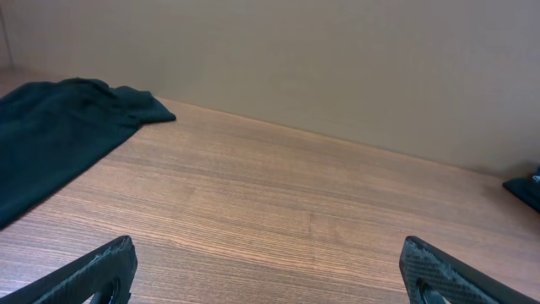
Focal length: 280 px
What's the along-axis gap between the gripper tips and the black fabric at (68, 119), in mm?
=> Projected onto the approach axis, the distance from the fingertips to the black fabric at (68, 119) comes to 313 mm.
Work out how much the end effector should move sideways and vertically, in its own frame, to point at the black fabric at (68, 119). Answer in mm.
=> To center the black fabric at (68, 119) on the tool axis, the gripper moves 301 mm to the left and 61 mm down.
